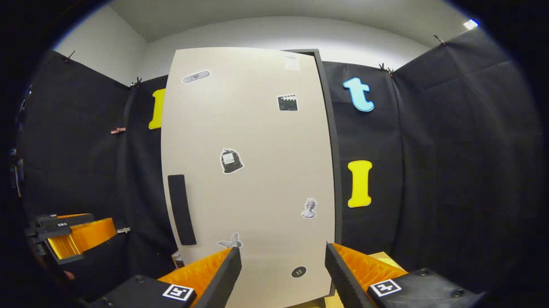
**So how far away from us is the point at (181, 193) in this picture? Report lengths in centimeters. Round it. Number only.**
27

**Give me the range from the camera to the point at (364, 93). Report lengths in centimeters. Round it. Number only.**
107

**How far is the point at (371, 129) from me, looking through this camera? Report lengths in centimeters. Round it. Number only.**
106

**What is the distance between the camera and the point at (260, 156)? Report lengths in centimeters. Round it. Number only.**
34

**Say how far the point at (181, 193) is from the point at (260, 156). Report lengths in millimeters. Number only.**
164

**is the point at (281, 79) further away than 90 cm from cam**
no

